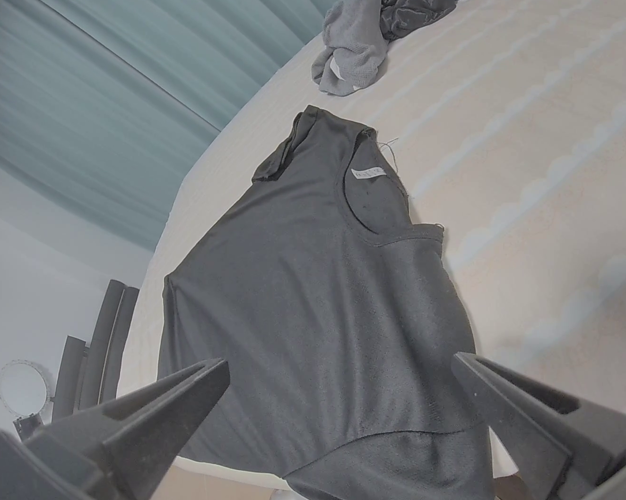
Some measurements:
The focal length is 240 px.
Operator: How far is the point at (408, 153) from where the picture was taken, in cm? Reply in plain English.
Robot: The point at (408, 153) appears at a camera distance of 22.9 cm.
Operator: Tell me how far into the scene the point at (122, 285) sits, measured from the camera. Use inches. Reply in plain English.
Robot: The camera sees the point at (122, 285) at a depth of 77.6 in.
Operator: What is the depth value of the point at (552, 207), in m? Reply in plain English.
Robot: Measured from the camera, the point at (552, 207) is 0.116 m away.
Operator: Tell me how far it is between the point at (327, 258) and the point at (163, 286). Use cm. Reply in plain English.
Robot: The distance from the point at (327, 258) to the point at (163, 286) is 64.9 cm.
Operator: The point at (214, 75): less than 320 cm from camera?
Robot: Yes
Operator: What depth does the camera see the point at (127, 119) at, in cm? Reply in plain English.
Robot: Looking through the camera, the point at (127, 119) is about 142.4 cm away.
